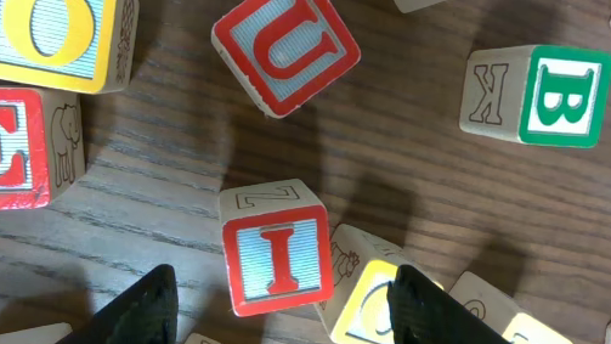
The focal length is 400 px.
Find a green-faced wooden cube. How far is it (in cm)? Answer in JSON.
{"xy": [536, 85], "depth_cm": 11.8}
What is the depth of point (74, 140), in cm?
11.7
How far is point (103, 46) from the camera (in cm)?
9.5
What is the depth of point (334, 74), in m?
0.11
